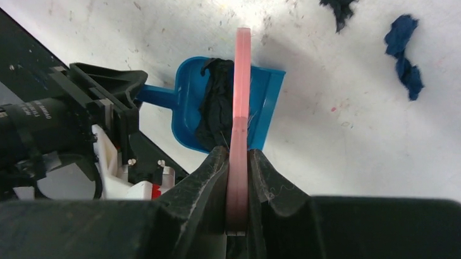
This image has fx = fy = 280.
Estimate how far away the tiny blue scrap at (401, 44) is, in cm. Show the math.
Real size ≈ 6.2 cm
Opposite edges: (399, 16), (406, 88)
Size in the image = √((406 - 399)² + (88 - 16)²) = 72 px
Depth = focal length · real size / size in the image = 280 · 6.2 / 72 = 24.1 cm
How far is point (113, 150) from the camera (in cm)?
19.4
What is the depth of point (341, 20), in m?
0.241
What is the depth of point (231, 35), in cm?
29.3
